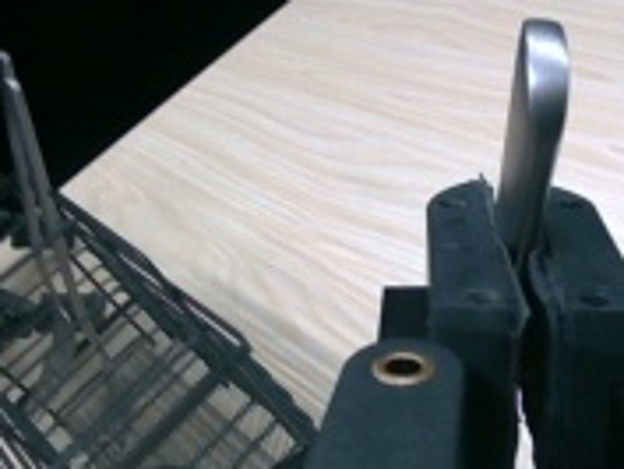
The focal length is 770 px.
Let me know the depth of the spot at (470, 132). Use millimeters.
482
which is deeper the spot at (442, 241) or the spot at (37, 336)
spot at (37, 336)
Depth estimate for the spot at (223, 234), please. Use millimeters.
513
The spot at (326, 213) is less than 790 mm from camera, true?
yep
